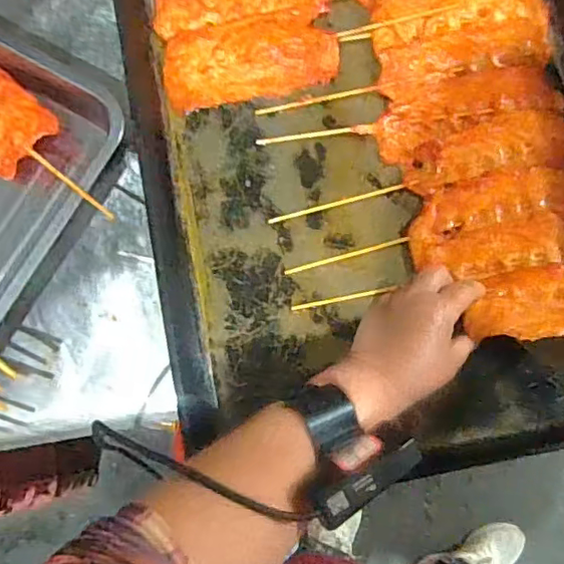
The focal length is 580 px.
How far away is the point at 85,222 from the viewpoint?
58.1 cm

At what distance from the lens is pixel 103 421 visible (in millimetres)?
548

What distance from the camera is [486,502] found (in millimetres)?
1186

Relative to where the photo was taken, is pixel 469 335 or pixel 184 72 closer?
pixel 469 335

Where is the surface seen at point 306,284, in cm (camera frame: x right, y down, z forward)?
(2.9, 0.6, 54.0)

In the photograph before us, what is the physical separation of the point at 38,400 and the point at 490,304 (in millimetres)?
405

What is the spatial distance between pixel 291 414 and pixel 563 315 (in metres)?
0.240

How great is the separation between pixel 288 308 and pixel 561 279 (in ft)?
0.797

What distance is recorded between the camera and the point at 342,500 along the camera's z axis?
1.061ft

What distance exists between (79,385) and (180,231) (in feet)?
0.544

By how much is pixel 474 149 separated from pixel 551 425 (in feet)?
0.839

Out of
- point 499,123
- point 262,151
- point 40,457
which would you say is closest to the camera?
point 499,123

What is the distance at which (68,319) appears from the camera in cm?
56.8

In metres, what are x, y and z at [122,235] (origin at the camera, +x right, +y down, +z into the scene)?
(-0.137, -0.037, 0.579)

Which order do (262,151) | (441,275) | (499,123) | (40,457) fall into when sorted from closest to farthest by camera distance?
(441,275)
(499,123)
(262,151)
(40,457)

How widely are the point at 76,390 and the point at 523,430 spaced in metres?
0.398

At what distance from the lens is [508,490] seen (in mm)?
1183

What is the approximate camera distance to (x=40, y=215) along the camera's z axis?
584 millimetres

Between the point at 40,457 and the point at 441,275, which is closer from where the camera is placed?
the point at 441,275

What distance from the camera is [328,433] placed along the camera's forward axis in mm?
360

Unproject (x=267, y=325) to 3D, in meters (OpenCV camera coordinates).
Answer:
(-0.007, 0.044, 0.535)

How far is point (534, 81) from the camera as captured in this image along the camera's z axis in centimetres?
51.7

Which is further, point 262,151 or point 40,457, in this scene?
point 40,457
